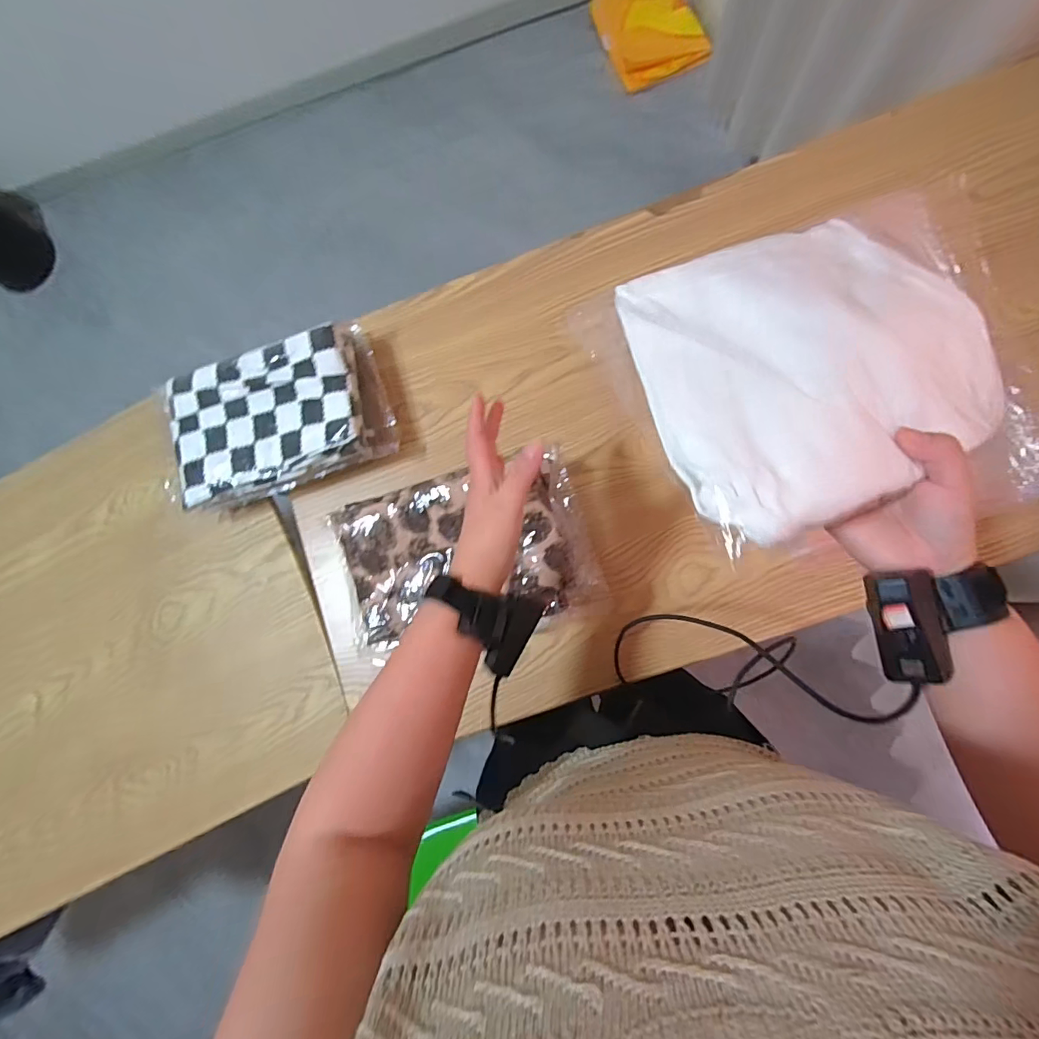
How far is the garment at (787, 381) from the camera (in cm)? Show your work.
Opposite edges: (656, 433), (983, 320)
True span ≈ 24.2 cm
Span in the image = √((983 − 656)² + (433 − 320)²) = 346 px
Focal length ≈ 490 px
Depth = focal length × true span / span in the image = 490 × 24.2 / 346 = 34.3 cm
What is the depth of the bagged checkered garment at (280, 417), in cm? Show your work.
Opposite edges: (174, 454), (381, 381)
True span ≈ 28.6 cm
Span in the image = √((381 − 174)² + (454 − 381)²) = 219 px
Depth = focal length × true span / span in the image = 490 × 28.6 / 219 = 64.0 cm
